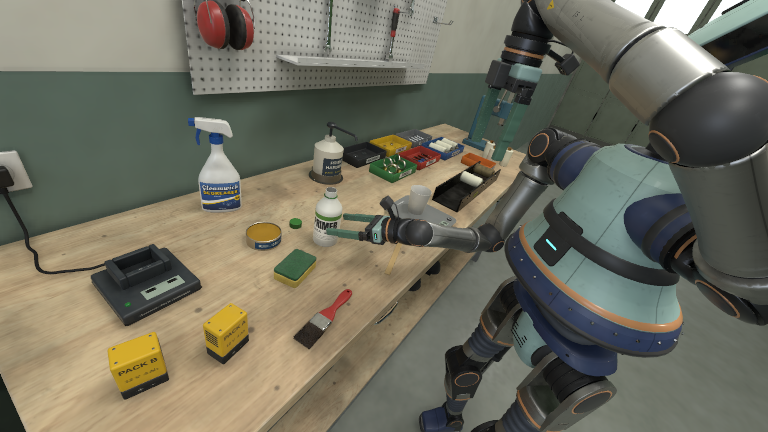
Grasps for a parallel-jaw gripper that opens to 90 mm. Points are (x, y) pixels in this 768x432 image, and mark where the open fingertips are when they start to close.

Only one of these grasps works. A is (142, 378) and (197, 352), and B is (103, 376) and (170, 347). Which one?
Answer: B

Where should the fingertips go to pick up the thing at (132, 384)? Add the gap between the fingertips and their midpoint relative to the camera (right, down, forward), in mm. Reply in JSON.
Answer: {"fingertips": [[103, 371], [170, 352]], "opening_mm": 82, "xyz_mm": [-380, 226, 483]}

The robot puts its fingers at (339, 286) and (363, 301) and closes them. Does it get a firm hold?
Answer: No

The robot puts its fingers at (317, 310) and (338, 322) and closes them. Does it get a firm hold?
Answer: Yes

